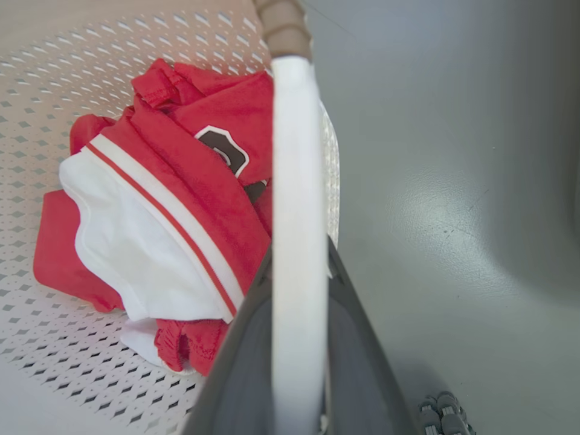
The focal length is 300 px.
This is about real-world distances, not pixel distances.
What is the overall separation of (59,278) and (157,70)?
15.4 cm

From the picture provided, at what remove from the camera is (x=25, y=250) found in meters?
0.215

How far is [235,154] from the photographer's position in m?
0.174

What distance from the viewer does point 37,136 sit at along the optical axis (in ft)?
0.707

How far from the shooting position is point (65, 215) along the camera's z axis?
0.193 metres

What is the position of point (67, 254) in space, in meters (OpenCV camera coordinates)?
(-0.146, 0.024, 0.190)

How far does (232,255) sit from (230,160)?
0.058m

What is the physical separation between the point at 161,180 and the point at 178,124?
0.039m

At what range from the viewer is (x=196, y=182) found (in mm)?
162

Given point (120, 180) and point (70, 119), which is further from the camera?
point (70, 119)

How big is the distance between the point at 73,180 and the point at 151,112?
0.062 metres

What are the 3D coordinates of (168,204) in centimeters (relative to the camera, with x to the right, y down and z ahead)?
(-6.1, -0.6, 14.8)

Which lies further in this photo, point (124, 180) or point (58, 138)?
point (58, 138)

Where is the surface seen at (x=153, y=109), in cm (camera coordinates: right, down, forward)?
(-8.2, -6.5, 17.6)

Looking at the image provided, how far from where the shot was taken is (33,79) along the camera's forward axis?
19.3cm

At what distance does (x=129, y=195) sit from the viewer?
6.04 inches

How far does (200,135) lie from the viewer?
0.567 feet

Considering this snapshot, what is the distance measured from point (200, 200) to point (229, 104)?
6.2 centimetres

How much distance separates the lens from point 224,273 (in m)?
0.150

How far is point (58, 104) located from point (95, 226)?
0.115m
